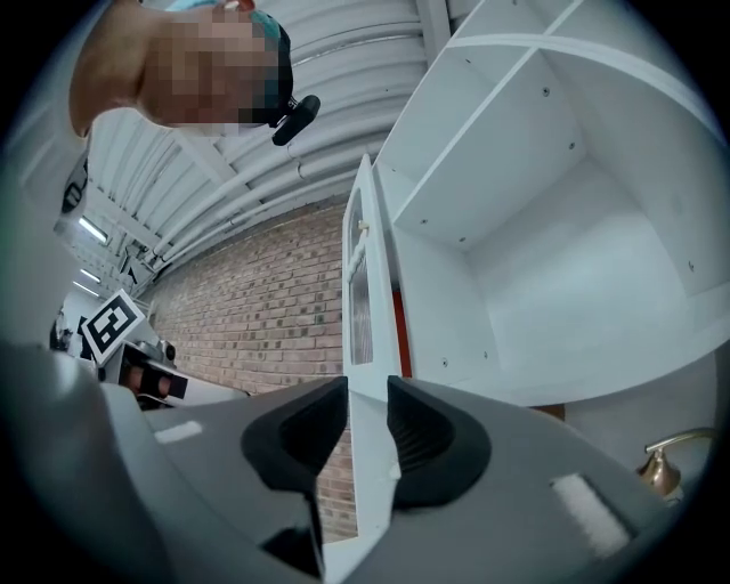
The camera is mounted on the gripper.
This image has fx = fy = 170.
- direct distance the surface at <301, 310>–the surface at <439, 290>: 29.2 inches.
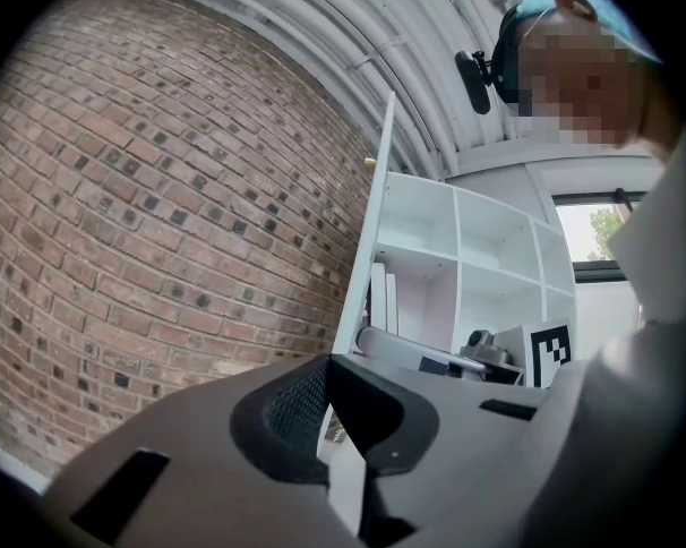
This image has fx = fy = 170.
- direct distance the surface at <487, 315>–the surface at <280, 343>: 34.3 inches.
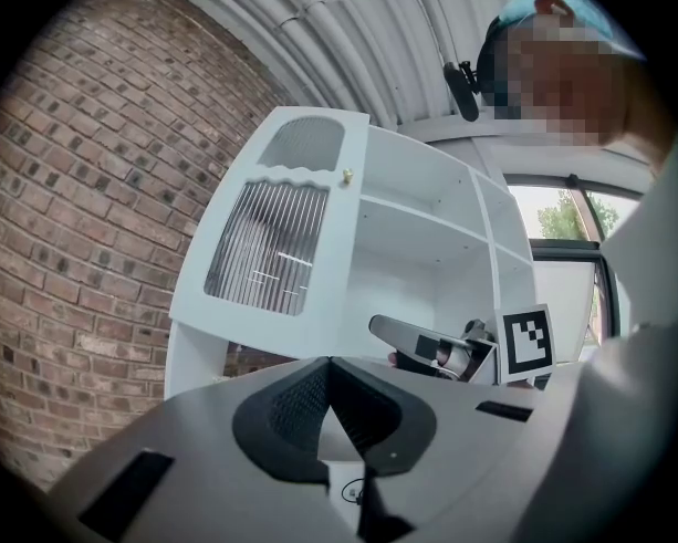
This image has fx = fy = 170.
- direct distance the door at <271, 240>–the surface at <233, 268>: 3.2 inches.
